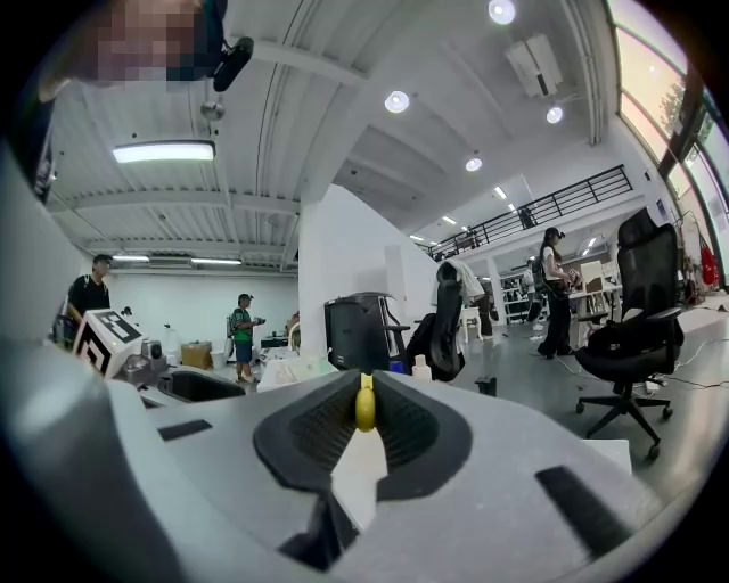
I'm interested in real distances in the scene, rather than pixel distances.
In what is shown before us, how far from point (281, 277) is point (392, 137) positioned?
17.081 feet

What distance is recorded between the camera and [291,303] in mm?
4700

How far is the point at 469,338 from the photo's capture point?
3.84m

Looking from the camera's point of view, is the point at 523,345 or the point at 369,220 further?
the point at 369,220

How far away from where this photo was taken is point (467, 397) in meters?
0.06

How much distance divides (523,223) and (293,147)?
6.06m

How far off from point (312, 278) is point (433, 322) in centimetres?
140.6

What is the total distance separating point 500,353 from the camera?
91.89 inches

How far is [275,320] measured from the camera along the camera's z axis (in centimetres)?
435.7

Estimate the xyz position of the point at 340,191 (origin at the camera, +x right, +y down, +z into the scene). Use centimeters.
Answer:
(-60.2, -199.8, 337.8)

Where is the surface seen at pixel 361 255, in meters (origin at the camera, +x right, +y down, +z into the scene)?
(-0.120, -0.551, 3.176)

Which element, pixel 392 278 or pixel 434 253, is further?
pixel 434 253

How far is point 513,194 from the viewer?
4.09 m

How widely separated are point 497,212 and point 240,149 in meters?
6.87

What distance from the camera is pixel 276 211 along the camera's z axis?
7.365ft

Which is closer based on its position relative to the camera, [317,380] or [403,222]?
[317,380]

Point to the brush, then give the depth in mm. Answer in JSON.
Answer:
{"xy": [366, 404], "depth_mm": 90}

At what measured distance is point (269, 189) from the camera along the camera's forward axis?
2.05 meters
